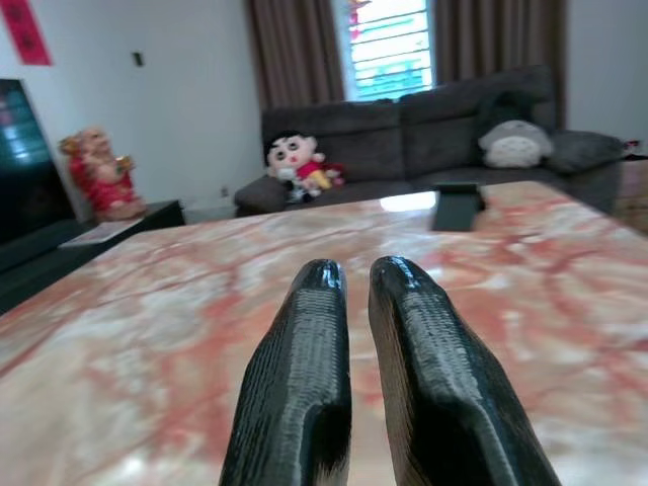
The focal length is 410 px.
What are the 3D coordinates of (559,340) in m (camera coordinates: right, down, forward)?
(0.192, 0.080, 0.335)

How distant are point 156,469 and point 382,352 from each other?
0.267 meters

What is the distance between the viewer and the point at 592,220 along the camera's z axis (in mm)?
564

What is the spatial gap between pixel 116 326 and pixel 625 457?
0.498m

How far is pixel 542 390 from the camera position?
290mm

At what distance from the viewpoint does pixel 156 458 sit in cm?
28.7

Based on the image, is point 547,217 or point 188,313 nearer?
point 188,313

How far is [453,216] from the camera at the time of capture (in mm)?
613

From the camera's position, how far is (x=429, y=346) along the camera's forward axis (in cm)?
6.2

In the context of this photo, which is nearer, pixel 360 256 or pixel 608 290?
pixel 608 290

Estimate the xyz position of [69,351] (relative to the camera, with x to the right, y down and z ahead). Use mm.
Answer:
(-287, 121, 455)

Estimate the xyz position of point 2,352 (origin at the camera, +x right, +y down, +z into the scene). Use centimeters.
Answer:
(-38.2, 12.9, 48.3)

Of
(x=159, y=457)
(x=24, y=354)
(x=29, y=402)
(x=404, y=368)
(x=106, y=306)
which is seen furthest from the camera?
(x=106, y=306)

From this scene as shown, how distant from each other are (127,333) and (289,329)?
47.1cm

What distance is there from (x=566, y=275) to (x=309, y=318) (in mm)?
446

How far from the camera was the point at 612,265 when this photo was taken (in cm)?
43.9

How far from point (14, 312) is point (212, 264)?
0.292 m

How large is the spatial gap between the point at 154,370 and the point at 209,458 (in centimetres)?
14.1

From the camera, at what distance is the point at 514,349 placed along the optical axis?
1.099 ft

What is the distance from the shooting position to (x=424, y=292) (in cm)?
7.5

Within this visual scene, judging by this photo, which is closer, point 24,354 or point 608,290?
point 608,290

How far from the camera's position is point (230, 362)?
38.1cm

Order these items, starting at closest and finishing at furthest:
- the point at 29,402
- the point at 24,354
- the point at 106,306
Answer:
the point at 29,402, the point at 24,354, the point at 106,306
